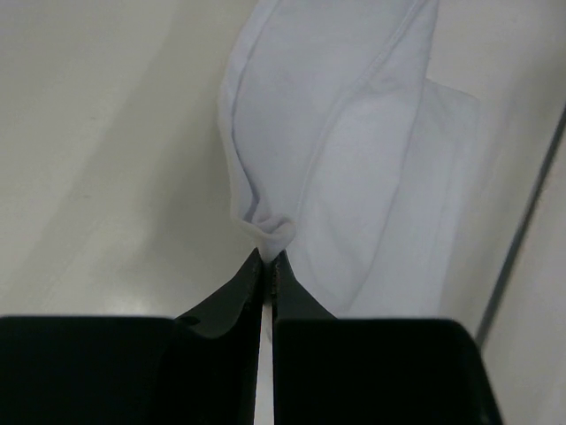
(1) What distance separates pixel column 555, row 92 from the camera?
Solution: about 16.9 inches
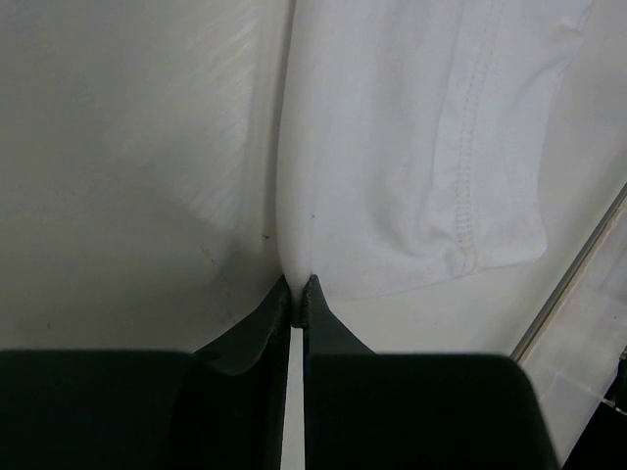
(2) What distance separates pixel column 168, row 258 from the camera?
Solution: about 4.6 inches
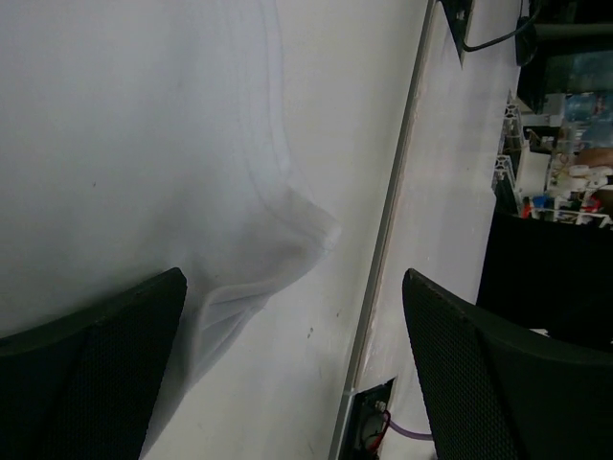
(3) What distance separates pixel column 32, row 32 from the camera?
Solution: about 4.6 inches
